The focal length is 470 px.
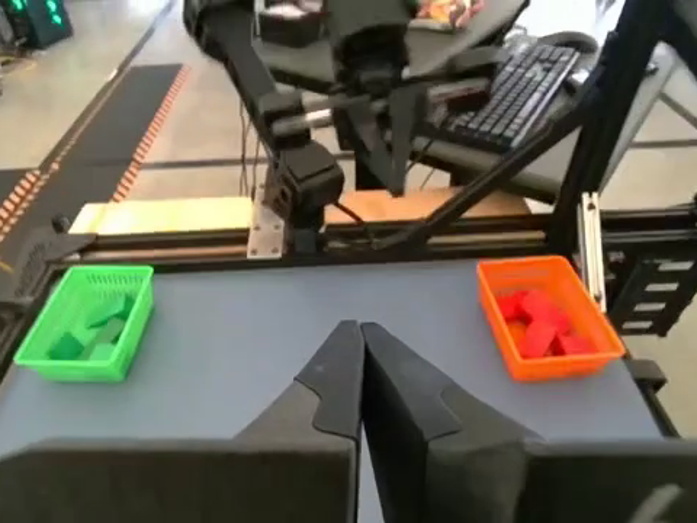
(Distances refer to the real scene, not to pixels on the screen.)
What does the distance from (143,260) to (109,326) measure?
0.120 m

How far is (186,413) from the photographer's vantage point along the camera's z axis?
50.9 centimetres

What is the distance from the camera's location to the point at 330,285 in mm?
655

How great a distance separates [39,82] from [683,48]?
13.261 feet

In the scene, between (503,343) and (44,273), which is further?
(44,273)

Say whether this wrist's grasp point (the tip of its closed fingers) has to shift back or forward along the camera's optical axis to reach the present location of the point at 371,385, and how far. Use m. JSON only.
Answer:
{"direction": "back", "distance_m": 0.022}

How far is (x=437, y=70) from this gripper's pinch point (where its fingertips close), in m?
0.310

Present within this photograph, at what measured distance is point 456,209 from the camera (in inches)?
26.63

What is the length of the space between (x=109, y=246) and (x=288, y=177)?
31.6cm

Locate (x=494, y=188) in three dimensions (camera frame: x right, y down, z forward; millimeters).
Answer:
(198, -100, 655)

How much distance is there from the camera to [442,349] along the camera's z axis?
57.0 centimetres

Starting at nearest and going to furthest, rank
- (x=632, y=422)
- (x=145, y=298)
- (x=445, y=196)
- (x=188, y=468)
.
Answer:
(x=188, y=468) → (x=632, y=422) → (x=145, y=298) → (x=445, y=196)

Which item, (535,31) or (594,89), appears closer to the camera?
(594,89)

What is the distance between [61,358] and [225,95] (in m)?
2.887

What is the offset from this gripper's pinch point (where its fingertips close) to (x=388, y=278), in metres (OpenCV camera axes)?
(0.051, 0.003, 0.554)

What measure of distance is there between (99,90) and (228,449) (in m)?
3.839

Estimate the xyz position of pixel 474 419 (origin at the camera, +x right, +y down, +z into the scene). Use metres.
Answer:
(0.017, 0.021, 0.064)

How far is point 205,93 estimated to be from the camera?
10.262 feet

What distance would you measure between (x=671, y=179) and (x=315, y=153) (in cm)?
214.9

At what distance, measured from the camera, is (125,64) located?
140.69 inches

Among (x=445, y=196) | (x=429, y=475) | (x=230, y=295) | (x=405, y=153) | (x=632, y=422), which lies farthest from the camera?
(x=445, y=196)

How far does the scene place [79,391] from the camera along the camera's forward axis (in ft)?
1.735

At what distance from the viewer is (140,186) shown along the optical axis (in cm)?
230.5

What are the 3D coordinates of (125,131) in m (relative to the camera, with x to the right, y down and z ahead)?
(-1.344, -0.783, 2.751)

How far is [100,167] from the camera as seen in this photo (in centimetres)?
245.8

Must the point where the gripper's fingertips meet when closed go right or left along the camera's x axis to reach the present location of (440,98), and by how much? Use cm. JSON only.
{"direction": "right", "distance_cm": 6.8}

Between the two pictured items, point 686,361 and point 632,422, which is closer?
point 632,422
